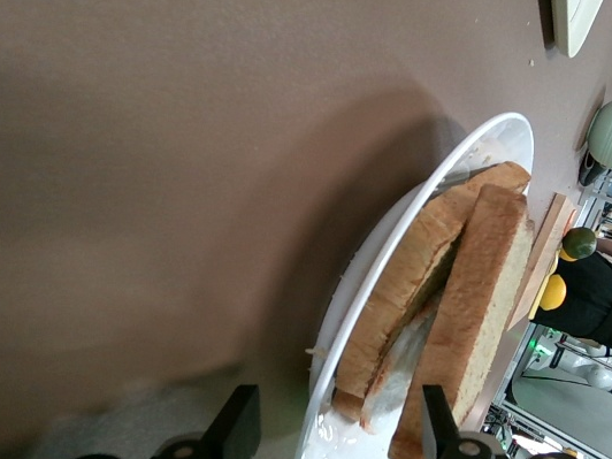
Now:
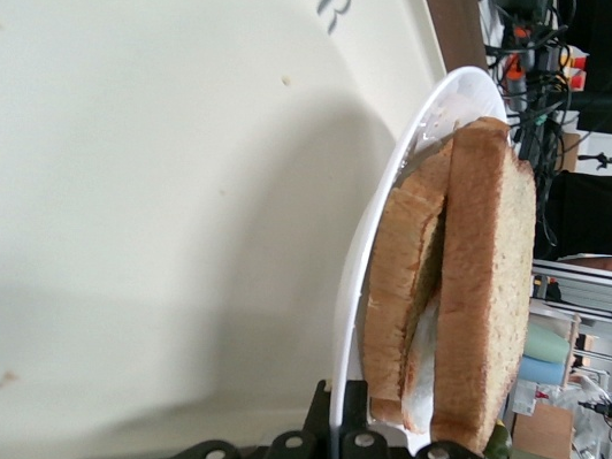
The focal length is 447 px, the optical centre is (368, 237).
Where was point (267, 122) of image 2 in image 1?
out of view
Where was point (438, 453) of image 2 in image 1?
on the gripper
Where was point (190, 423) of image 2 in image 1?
out of view
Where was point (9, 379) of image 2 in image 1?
out of view
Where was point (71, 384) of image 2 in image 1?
out of view
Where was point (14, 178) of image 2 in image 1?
out of view
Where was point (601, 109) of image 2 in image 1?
out of view
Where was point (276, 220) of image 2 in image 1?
out of view
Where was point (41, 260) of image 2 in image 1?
out of view
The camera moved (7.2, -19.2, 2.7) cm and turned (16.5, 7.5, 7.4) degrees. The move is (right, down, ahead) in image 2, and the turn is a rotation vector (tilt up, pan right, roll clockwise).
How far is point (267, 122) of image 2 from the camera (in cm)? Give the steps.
Match in image 1: out of view, so can't triangulate
Depth ~ 17.2 cm
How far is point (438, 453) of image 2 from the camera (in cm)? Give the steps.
Match in image 1: it moves with the camera, so can't triangulate
Depth ~ 10.9 cm
